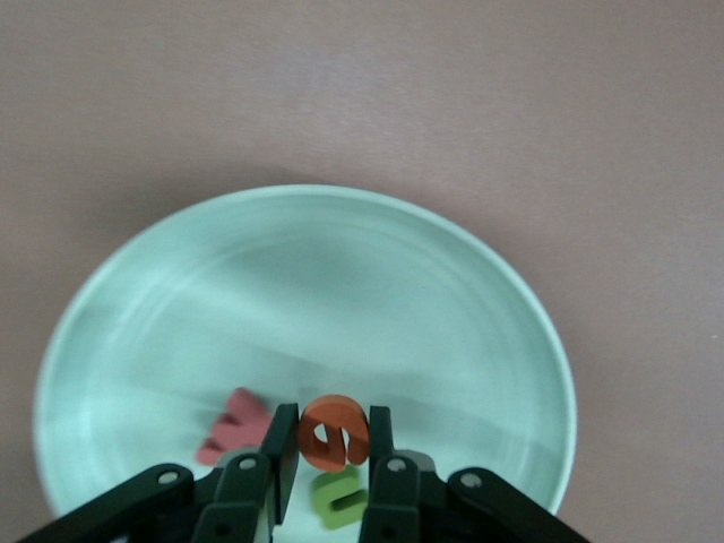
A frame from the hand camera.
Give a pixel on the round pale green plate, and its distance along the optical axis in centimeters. (339, 294), 17 centimeters
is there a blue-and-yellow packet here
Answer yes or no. No.
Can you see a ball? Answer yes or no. No.
